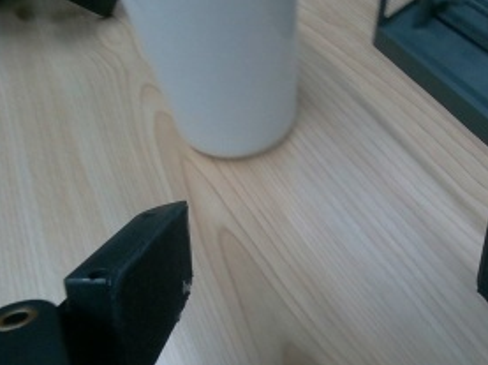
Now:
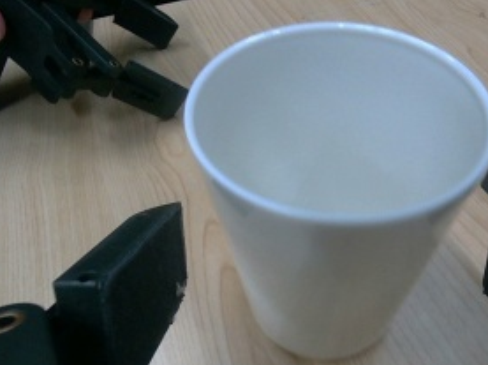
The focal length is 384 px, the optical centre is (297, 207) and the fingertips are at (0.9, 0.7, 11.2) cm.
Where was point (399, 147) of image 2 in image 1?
out of view
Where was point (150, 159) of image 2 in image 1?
[93, 47]
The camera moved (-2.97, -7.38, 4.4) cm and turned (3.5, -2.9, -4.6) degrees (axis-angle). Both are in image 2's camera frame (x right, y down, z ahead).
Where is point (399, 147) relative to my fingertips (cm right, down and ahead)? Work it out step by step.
Same point in image 1: out of view, so can't triangulate
Depth by eye ≈ 13.1 cm
Right of the camera = (x − centre x) × depth / focal length = (399 − 297) × 13.1 / 384 = 3.5 cm
Down from the camera = (y − centre y) × depth / focal length = (147 − 207) × 13.1 / 384 = -2.0 cm
From the fingertips = (right, down, depth) − fingertips = (3.5, -2.0, 13.1) − (0.9, 0.7, 11.2) = (2.6, -2.7, 1.9) cm
Would closing now pinch that exact spot? no
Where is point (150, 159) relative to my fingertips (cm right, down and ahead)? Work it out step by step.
Same point in image 1: (93, 47)
Lens distortion: small
Corrected for the turn = (93, 47) rotated by (-3.5, 2.9, 4.6) degrees = (134, 63)
Shift in y = 63 − 159 = -96 px
Pixels from centre = 63 − 207 = -144 px
Depth = (focal length × move down − pixels from centre × move ahead) / shift = (384 × (-7.38) − (-144) × 4.4) / (-96) = (-2833.92 − (-633.6)) / (-96) = -2200.32 / (-96) = 22.9 cm
Right of the camera = (x − centre x) × depth / focal length = (150 − 297) × 22.9 / 384 = -8.8 cm
Down from the camera = (y − centre y) × depth / focal length = (159 − 207) × 22.9 / 384 = -2.9 cm
From the fingertips = (right, down, depth) − fingertips = (-8.8, -2.9, 22.9) − (0.9, 0.7, 11.2) = (-9.7, -3.6, 11.7) cm
Would closing now pinch that exact spot? no
